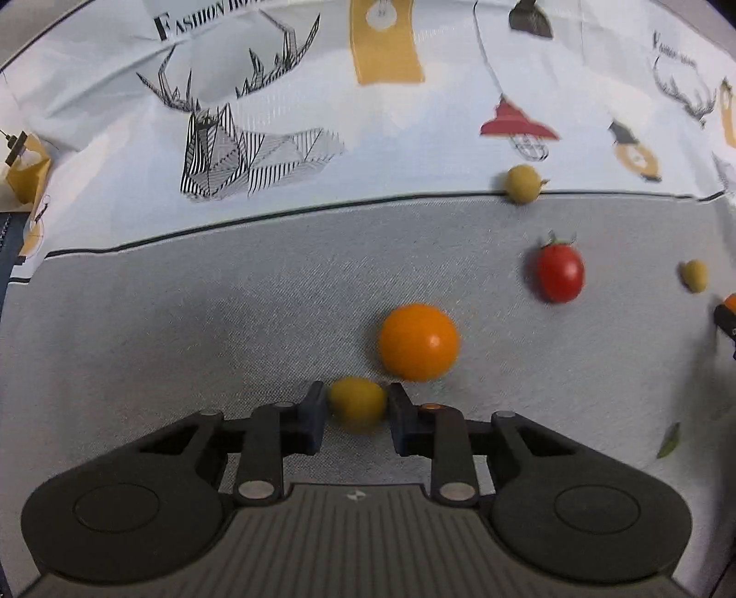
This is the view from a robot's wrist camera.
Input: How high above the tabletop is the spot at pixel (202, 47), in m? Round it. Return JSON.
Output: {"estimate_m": 0.06}
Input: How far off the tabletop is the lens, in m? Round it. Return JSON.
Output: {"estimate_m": 0.17}
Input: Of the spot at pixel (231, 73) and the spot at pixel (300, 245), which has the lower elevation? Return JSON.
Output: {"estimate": "spot at pixel (300, 245)"}
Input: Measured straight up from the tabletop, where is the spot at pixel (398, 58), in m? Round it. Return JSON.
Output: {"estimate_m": 0.02}
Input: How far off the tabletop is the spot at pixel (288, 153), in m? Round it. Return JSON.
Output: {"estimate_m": 0.00}
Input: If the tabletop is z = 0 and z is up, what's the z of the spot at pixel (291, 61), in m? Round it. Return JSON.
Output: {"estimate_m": 0.03}
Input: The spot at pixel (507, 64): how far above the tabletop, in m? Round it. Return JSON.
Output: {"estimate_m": 0.02}
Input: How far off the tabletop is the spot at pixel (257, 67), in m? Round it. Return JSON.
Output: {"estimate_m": 0.03}
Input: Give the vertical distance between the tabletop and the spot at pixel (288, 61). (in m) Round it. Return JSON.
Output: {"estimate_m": 0.03}
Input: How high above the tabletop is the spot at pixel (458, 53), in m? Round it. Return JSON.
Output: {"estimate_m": 0.02}
